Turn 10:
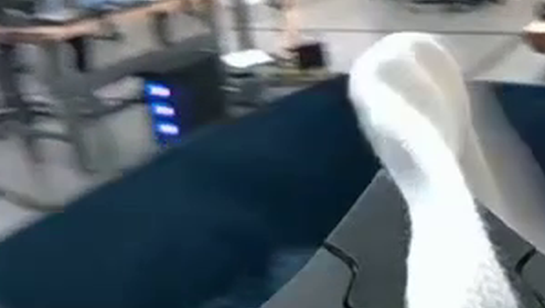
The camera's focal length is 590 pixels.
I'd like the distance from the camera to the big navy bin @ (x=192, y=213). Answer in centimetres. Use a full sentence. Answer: The big navy bin @ (x=192, y=213) appears at a camera distance of 49.1 cm.
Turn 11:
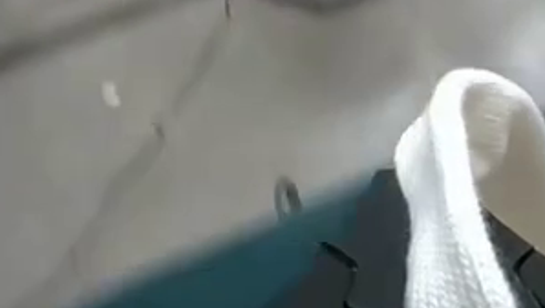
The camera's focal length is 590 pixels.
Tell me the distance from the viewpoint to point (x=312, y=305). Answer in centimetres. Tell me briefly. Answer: Point (x=312, y=305) has a depth from the camera of 6.3 cm.
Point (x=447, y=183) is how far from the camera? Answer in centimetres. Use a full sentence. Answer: The distance from the camera to point (x=447, y=183) comes out to 8.8 cm.
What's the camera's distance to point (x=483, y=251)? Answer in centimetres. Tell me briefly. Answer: The camera depth at point (x=483, y=251) is 7.1 cm.
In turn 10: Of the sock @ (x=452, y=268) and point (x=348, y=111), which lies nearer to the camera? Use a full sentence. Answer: Of the sock @ (x=452, y=268) and point (x=348, y=111), the shallower in depth is the sock @ (x=452, y=268).
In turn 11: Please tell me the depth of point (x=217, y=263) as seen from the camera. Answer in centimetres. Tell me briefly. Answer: From the lens, point (x=217, y=263) is about 26.6 cm away.
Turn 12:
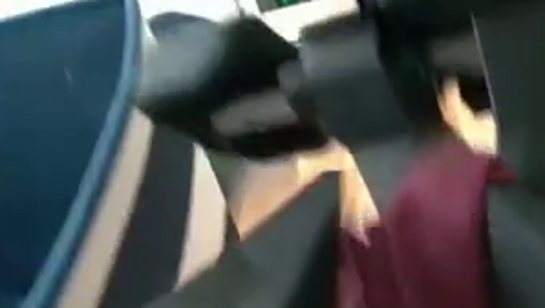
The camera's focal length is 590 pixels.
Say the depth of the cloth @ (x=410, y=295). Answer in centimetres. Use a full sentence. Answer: From the viewpoint of this photo, the cloth @ (x=410, y=295) is 8.9 cm away.
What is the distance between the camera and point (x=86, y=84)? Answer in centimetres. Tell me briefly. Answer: From the lens, point (x=86, y=84) is about 40.9 cm away.
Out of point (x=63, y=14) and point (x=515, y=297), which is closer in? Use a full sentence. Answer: Out of point (x=63, y=14) and point (x=515, y=297), closest to the camera is point (x=515, y=297).
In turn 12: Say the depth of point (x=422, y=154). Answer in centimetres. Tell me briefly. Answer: The range from the camera to point (x=422, y=154) is 14.2 cm.
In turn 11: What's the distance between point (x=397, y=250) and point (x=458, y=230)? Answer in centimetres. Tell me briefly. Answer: As the crow flies, point (x=397, y=250) to point (x=458, y=230) is 1.1 cm.
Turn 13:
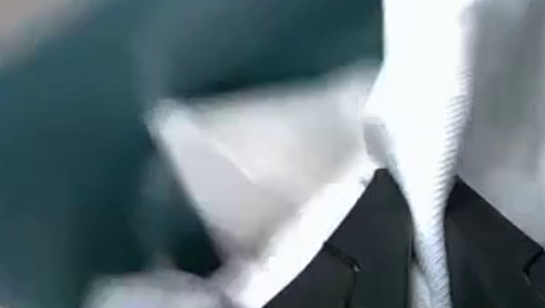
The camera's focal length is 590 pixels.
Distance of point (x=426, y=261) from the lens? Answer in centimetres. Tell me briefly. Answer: The camera sees point (x=426, y=261) at a depth of 8.6 cm.
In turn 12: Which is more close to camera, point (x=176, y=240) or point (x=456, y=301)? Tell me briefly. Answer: Depth-wise, of point (x=176, y=240) and point (x=456, y=301), the nearer is point (x=456, y=301).
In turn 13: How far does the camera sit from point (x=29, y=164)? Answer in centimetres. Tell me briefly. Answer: Point (x=29, y=164) appears at a camera distance of 23.5 cm.
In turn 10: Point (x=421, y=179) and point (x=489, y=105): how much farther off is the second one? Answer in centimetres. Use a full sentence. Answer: Point (x=489, y=105) is more remote from the camera than point (x=421, y=179) by 42.8 cm.
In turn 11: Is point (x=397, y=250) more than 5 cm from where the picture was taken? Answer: yes
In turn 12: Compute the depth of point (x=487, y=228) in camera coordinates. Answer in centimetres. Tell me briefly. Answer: The z-distance from the camera to point (x=487, y=228) is 9.4 cm.
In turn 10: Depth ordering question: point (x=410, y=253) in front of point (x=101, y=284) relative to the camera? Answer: yes
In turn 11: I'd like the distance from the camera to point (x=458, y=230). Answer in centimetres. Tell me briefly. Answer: Point (x=458, y=230) lies at roughly 7.9 cm from the camera.
